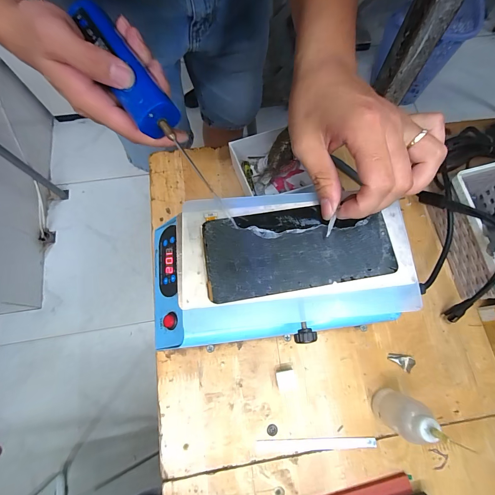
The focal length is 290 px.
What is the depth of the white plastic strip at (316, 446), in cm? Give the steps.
Endpoints: (256, 448), (376, 443)
Physical span ≈ 12.8 cm
Span in pixels = √((376 - 256)² + (448 - 443)²) = 120 px
Depth = focal length · physical span / span in pixels = 290 · 12.8 / 120 = 30.9 cm
